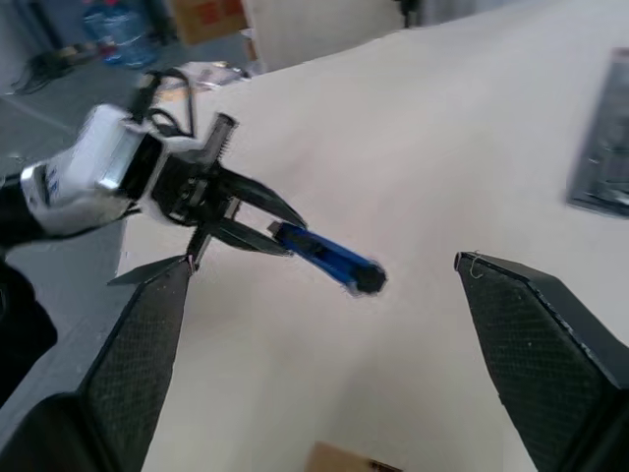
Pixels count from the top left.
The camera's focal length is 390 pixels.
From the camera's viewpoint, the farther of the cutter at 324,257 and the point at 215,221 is the point at 215,221.
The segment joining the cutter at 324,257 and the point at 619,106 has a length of 14.8 in.
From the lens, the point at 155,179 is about 9.3 in away.
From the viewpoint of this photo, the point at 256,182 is 10.1 in away.
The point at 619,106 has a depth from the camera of 15.2 in.
